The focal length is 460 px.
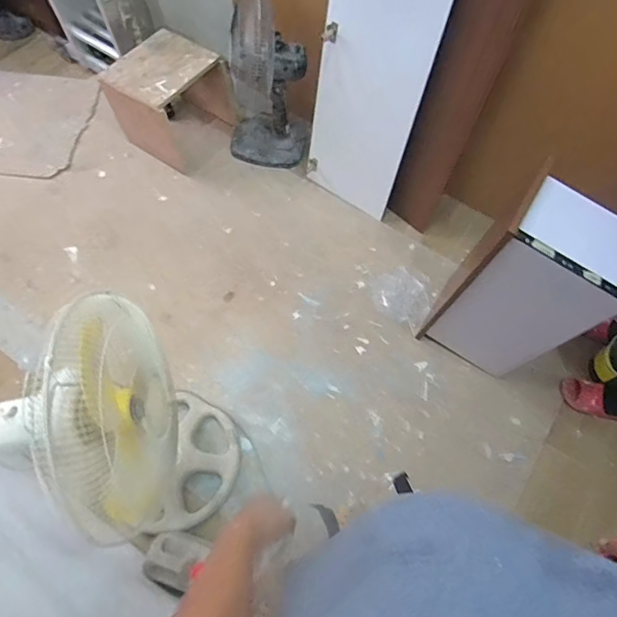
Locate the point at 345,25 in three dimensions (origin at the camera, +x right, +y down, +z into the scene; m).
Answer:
(0.118, -0.883, 1.433)

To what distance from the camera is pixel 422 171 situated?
5.562 ft

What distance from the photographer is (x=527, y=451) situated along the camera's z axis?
1494 mm

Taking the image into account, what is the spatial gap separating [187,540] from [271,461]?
0.344m

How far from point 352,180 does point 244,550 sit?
157.9cm

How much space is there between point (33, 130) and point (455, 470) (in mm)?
2263

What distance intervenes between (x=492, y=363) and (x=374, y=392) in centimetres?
48.0

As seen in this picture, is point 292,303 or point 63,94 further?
point 63,94

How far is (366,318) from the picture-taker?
5.575ft

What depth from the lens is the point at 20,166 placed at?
6.766 feet

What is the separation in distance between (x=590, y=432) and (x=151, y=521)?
1466 mm

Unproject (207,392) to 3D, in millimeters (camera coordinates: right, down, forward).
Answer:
(-337, 287, 1578)

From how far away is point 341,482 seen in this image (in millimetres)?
1449

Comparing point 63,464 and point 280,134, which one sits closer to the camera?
point 63,464

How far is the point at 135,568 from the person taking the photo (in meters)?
1.174

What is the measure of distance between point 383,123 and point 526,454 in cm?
125.0

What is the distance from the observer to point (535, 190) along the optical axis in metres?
1.144

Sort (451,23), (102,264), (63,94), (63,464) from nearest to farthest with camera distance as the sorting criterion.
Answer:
(63,464), (451,23), (102,264), (63,94)

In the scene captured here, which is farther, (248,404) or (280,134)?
(280,134)

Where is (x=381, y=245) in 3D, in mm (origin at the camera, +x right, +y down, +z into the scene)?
(297, -253, 1833)

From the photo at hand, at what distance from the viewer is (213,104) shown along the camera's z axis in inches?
79.27

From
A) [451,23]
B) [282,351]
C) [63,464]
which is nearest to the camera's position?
[63,464]

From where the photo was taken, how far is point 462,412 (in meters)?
1.558
